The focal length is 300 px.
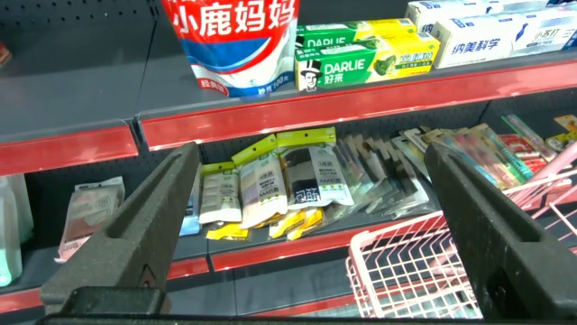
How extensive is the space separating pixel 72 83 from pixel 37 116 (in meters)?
0.070

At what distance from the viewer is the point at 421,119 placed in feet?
2.767

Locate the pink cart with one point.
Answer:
[379, 236]

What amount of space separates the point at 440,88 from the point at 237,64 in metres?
0.261

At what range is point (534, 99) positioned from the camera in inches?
34.98

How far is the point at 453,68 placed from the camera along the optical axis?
15.38 inches

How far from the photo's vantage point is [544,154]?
0.806 meters

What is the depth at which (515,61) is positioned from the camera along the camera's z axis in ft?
1.331

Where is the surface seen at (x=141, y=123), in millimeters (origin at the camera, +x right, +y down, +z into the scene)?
(-173, -46, 347)

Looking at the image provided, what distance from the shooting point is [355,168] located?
2.325 ft

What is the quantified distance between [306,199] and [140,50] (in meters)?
0.399

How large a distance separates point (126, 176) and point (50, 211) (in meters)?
0.196

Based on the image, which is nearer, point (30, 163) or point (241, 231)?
point (30, 163)

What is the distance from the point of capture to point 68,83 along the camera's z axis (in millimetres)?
407

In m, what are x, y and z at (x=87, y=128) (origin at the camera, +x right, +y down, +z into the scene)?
(-0.238, -0.040, 0.346)

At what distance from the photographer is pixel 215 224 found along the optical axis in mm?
682

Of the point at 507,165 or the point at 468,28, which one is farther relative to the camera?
the point at 507,165
